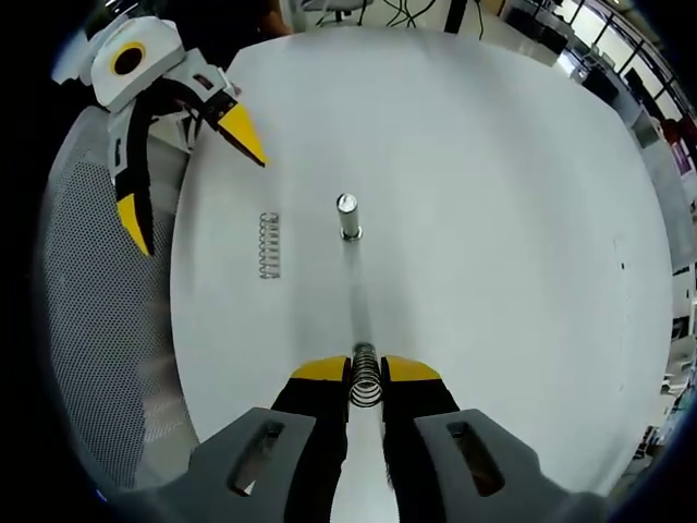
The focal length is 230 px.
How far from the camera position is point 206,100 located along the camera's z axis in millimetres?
108

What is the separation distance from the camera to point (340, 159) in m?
0.193

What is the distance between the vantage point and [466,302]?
166mm

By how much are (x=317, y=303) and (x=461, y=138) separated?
0.209 meters

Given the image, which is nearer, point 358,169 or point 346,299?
point 346,299

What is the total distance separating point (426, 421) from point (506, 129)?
0.300 metres

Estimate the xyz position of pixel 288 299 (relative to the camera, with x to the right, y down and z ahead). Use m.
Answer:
(-0.053, 0.031, 0.168)

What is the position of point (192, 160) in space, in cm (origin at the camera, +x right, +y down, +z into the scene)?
(-19.2, -11.3, 20.0)

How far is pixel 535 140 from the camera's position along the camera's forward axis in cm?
20.3

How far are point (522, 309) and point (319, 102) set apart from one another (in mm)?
289

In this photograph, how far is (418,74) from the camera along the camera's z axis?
22.3cm

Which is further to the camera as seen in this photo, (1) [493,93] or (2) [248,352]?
(1) [493,93]

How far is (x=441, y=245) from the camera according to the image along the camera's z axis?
0.575 ft

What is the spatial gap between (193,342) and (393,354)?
6.90 inches

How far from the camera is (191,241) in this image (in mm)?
180

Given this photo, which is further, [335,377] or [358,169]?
[358,169]

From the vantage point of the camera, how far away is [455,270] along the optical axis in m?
0.171

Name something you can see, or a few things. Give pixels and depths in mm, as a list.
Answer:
- loose spring (268, 245): 177 mm
- bare pin (349, 216): 133 mm
